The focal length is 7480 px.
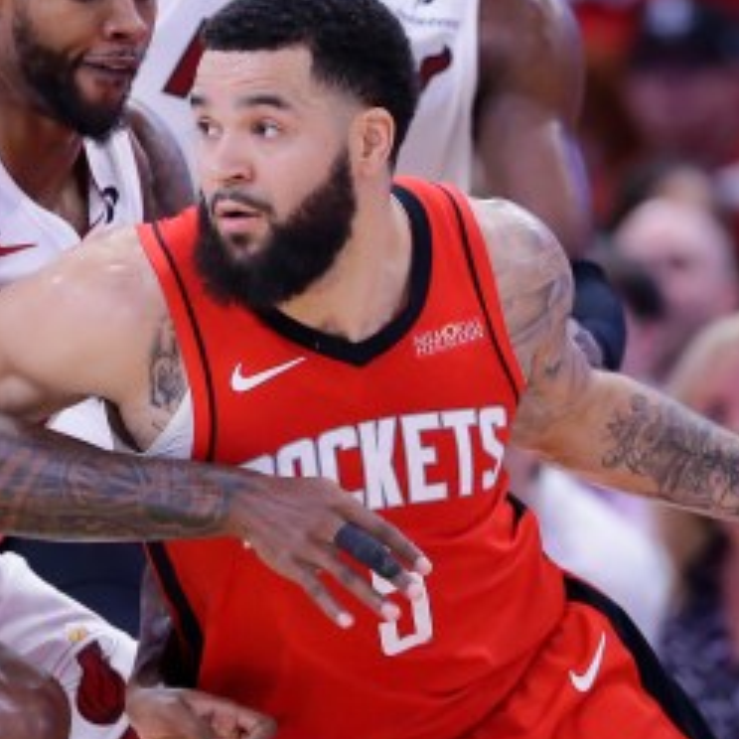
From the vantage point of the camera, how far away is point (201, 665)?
9633 mm

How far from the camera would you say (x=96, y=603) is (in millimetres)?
11078

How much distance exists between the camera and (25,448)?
9.20 m

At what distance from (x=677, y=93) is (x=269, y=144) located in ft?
35.9

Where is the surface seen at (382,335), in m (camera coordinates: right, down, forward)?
(0.02, -0.04, 9.32)

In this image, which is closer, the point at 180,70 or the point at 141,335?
the point at 141,335

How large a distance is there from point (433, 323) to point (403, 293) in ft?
0.18

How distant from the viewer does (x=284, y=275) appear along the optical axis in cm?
920

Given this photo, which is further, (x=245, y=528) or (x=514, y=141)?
(x=514, y=141)

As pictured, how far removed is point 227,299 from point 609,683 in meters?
0.90

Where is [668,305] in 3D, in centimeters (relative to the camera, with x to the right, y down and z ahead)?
(66, -14, 1654)

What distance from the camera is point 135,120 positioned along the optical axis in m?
11.0

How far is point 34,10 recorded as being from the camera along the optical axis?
32.3 feet

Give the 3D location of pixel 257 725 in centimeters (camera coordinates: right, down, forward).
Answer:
(-14, 44, 927)

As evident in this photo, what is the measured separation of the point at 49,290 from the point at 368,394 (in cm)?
42

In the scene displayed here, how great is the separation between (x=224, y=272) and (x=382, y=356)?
24 cm

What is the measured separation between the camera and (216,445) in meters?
9.29

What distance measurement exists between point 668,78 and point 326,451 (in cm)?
1093

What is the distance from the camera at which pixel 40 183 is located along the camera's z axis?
10.2 m

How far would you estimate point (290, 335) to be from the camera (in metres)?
9.28

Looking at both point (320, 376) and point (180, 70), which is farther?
point (180, 70)
